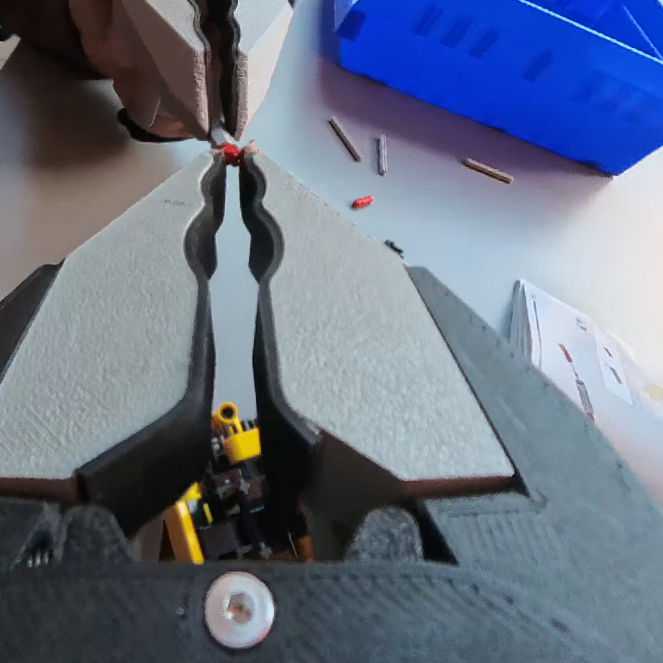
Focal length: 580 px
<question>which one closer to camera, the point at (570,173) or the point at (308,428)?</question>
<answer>The point at (308,428).</answer>
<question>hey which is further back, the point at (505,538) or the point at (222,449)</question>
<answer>The point at (222,449).</answer>
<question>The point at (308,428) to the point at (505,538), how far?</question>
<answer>Roughly 23 mm.</answer>
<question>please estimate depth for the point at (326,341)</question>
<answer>Roughly 85 mm.</answer>
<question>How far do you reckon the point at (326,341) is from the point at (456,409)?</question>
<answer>Roughly 19 mm.</answer>
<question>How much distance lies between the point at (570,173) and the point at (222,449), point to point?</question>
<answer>Roughly 412 mm.</answer>
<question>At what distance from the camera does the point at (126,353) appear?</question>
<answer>Roughly 78 mm.</answer>
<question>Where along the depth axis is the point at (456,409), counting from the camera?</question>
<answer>Roughly 79 mm.</answer>
